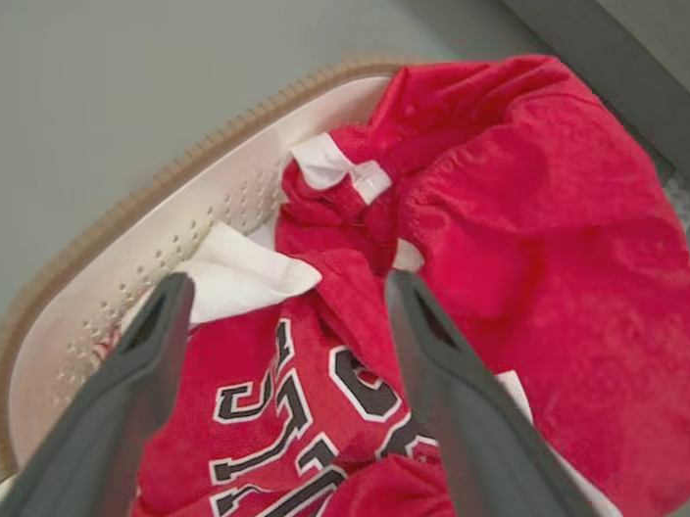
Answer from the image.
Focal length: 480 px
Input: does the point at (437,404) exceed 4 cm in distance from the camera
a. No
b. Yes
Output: b. Yes
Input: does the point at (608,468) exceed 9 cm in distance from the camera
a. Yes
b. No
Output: a. Yes
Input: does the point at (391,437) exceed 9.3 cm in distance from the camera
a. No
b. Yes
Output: b. Yes
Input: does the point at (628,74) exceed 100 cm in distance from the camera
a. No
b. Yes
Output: a. No
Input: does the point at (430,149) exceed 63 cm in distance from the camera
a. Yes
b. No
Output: b. No
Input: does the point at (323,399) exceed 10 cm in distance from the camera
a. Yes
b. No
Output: a. Yes
